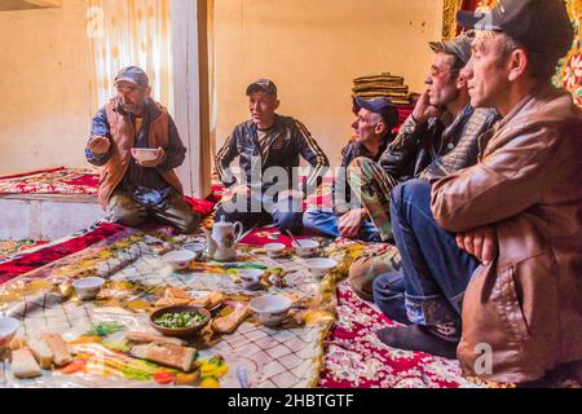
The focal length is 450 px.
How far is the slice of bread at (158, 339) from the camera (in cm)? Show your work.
Opposite edges: (124, 338), (181, 340)
Real size ≈ 20.5 cm
Size in the image = sqrt((181 - 124)^2 + (340 - 338)^2) = 57 px
Depth = focal length * real size / size in the image = 450 * 20.5 / 57 = 161.8 cm
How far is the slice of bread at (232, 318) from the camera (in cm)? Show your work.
Opposite edges: (213, 331), (249, 308)
Real size ≈ 16.7 cm
Size in the image = sqrt((249 - 213)^2 + (331 - 308)^2) = 43 px
Depth = focal length * real size / size in the image = 450 * 16.7 / 43 = 174.8 cm
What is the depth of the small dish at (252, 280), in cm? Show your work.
Opposite edges: (238, 274), (263, 274)
Real size ≈ 12.1 cm
Size in the image = 263 - 238 = 25 px
Depth = focal length * real size / size in the image = 450 * 12.1 / 25 = 217.8 cm
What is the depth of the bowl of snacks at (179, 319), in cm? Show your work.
Opposite edges: (149, 318), (210, 318)
Real size ≈ 23.1 cm
Size in the image = 210 - 149 = 61 px
Depth = focal length * real size / size in the image = 450 * 23.1 / 61 = 170.4 cm
